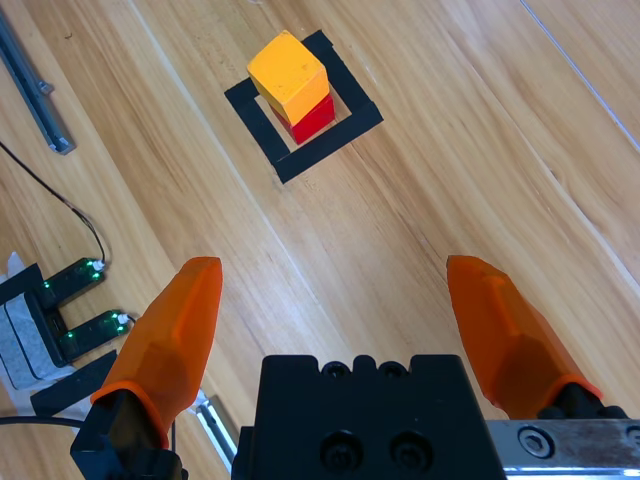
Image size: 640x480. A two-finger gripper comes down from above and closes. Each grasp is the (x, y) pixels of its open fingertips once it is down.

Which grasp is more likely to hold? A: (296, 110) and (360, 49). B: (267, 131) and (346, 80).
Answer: B

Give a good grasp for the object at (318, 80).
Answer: [[259, 44], [327, 133]]

